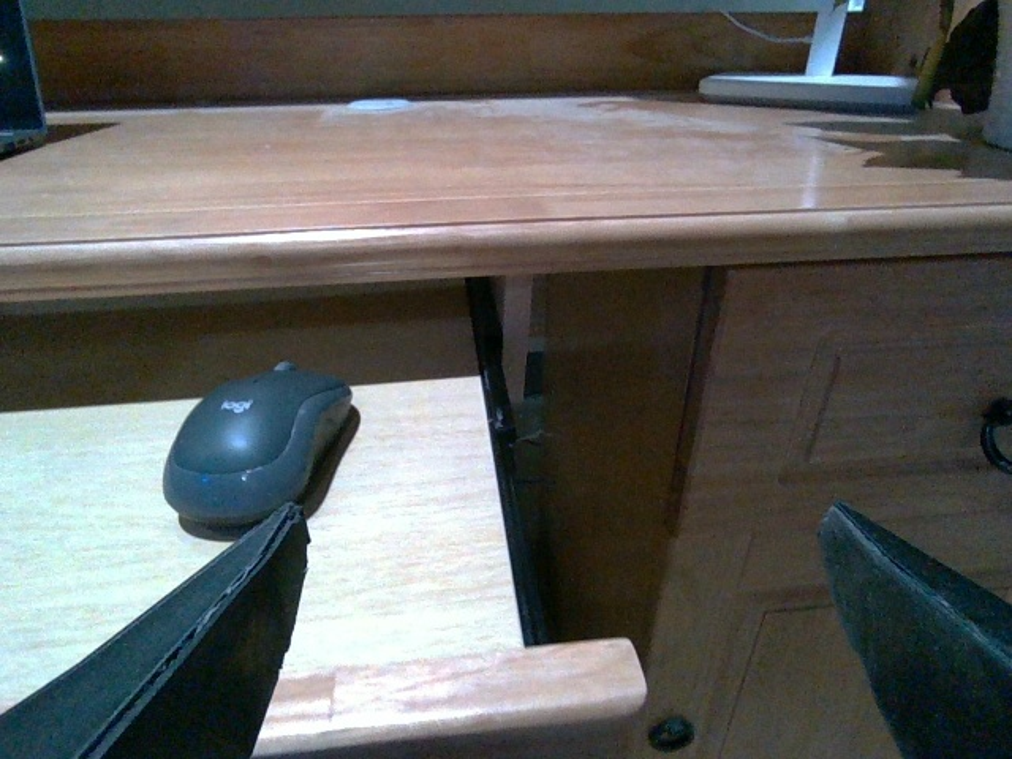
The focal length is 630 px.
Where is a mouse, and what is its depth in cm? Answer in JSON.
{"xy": [247, 449], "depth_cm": 22.3}
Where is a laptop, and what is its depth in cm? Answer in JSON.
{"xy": [26, 106], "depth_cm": 47.1}
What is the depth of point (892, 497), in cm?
42.7
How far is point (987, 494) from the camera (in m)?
0.43
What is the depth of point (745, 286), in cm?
32.5
